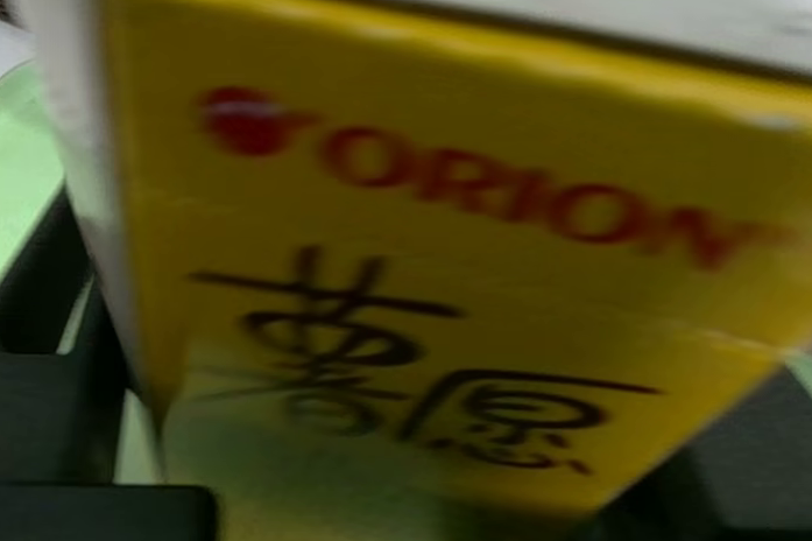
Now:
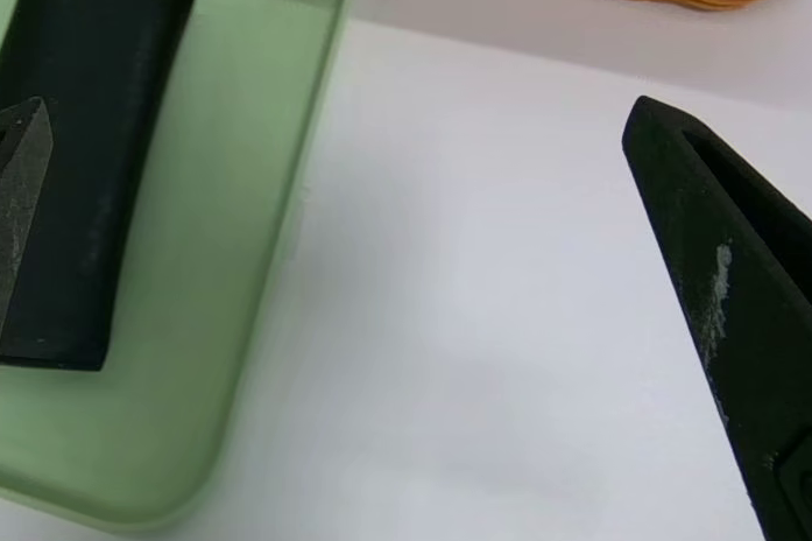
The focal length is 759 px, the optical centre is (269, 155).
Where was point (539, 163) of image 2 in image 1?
out of view
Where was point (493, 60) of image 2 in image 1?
out of view
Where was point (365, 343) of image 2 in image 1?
out of view
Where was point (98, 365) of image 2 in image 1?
out of view
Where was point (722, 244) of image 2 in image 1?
on the gripper
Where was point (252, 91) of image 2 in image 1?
out of view
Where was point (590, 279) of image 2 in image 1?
out of view
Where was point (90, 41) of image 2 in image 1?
out of view
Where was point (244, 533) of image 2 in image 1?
out of view
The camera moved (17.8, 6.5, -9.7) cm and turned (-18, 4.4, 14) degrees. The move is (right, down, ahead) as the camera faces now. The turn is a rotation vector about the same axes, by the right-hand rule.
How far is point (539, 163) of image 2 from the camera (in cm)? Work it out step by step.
Same point in image 1: out of view, so can't triangulate
Depth ≈ 31.0 cm
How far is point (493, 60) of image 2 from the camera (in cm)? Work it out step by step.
Same point in image 1: out of view, so can't triangulate
Depth ≈ 32.9 cm
